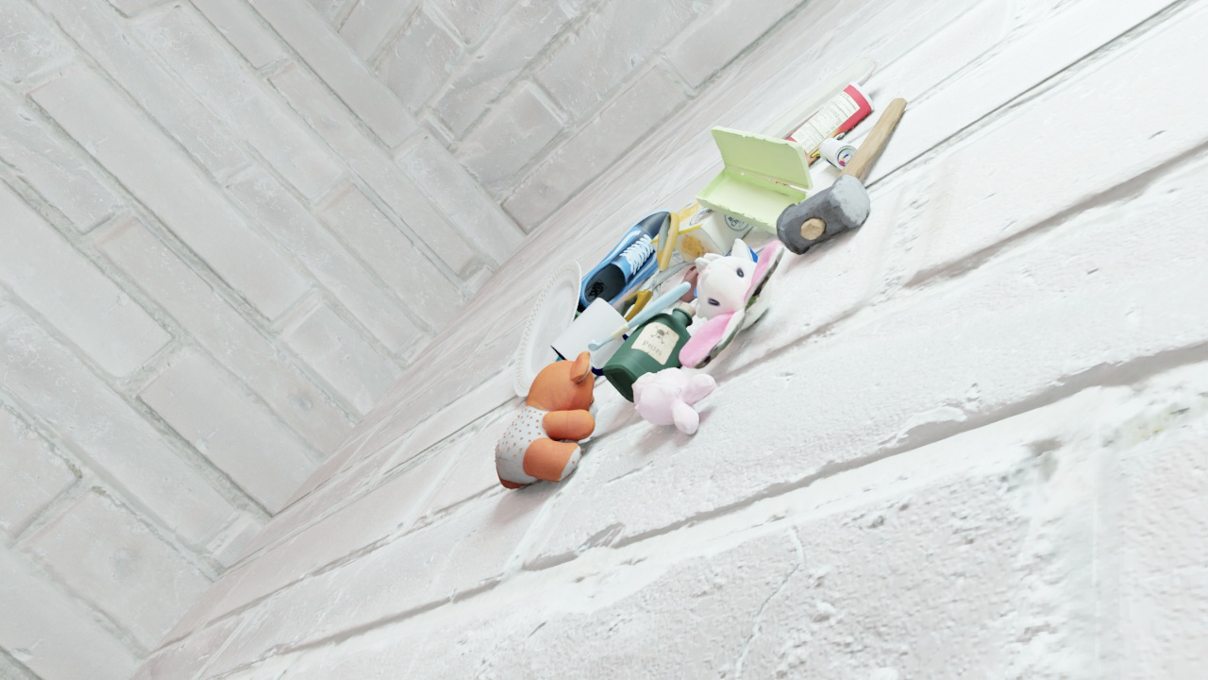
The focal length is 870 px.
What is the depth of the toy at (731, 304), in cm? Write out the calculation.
Endpoints: (779, 243), (683, 366)
Actual size ≈ 17.1 cm
Apparent size = √((779 - 683)² + (366 - 243)²) = 156 px
Distance = focal length × actual size / apparent size = 870 × 17.1 / 156 = 95.4 cm
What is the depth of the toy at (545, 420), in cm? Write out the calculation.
Endpoints: (588, 351), (510, 489)
Actual size ≈ 19.4 cm
Apparent size = √((588 - 510)² + (489 - 351)²) = 159 px
Distance = focal length × actual size / apparent size = 870 × 19.4 / 159 = 106.2 cm
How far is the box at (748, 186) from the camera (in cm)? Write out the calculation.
Endpoints: (714, 178), (806, 198)
Actual size ≈ 12.7 cm
Apparent size = √((806 - 714)² + (198 - 178)²) = 94 px
Distance = focal length × actual size / apparent size = 870 × 12.7 / 94 = 117.5 cm
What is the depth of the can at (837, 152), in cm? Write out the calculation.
Endpoints: (822, 142), (849, 160)
Actual size ≈ 4.4 cm
Apparent size = √((849 - 822)² + (160 - 142)²) = 32 px
Distance = focal length × actual size / apparent size = 870 × 4.4 / 32 = 119.6 cm
